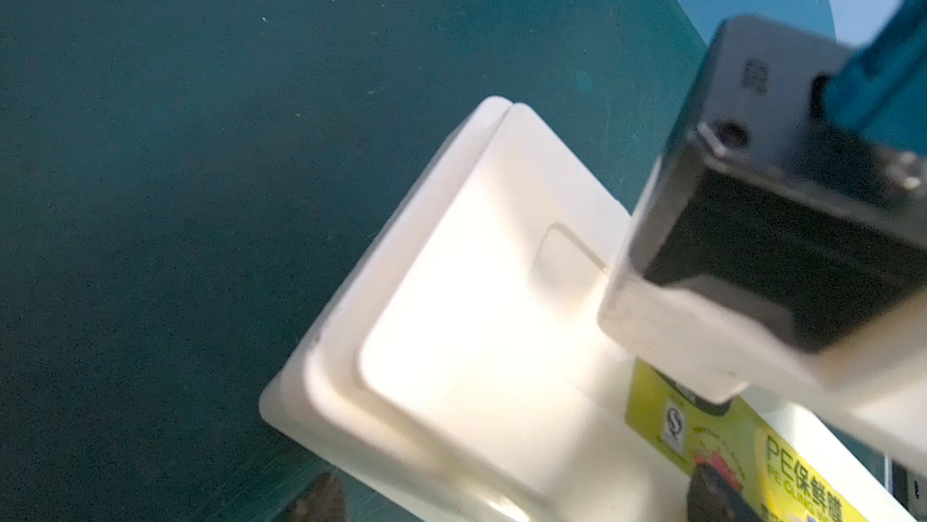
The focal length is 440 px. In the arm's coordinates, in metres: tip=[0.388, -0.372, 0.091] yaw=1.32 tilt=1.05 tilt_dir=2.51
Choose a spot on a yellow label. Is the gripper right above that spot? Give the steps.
Yellow label: pixel (795, 481)
Where the gripper would land: (515, 471)
Offset right in the image ≈ 0.079 m
Offset up in the image ≈ -0.002 m
Image right, in the arm's axes = (cos(yaw), sin(yaw)) = (cos(1.32), sin(1.32)) = (0.248, 0.969)
Image up, in the arm's axes = (-sin(yaw), cos(yaw)) = (-0.969, 0.248)
Move = offset right × image right + offset up × image up = 0.079 × (0.248, 0.969) + (-0.002) × (-0.969, 0.248) = (0.022, 0.076) m
Goal = tip + move = (0.388, -0.372) + (0.022, 0.076) = (0.410, -0.296) m
Distance to move = √(0.022² + 0.076²) = 0.079 m
Lined up (within 0.02 m)? 0.079 ≥ 0.02, so no
